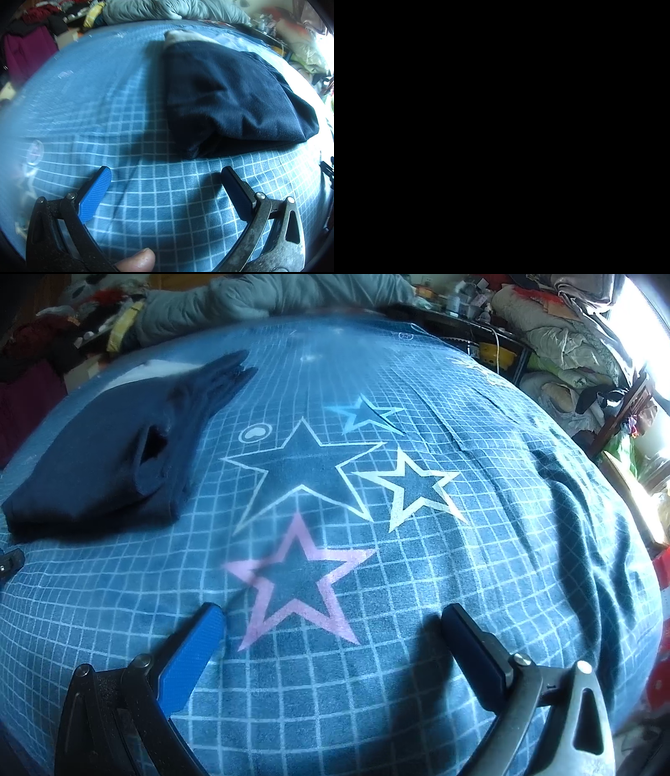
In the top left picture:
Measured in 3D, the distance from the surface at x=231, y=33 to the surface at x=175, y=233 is 98.3 centimetres.
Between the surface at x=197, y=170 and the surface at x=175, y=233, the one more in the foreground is the surface at x=175, y=233.
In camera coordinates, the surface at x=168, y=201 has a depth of 11.0 centimetres.
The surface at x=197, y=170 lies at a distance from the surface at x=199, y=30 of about 72.6 centimetres.
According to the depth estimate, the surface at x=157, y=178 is 12.3 centimetres from the camera.
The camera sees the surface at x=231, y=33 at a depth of 56.9 centimetres.
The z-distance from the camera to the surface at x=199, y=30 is 51.4 centimetres.
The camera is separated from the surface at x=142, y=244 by 8.6 centimetres.
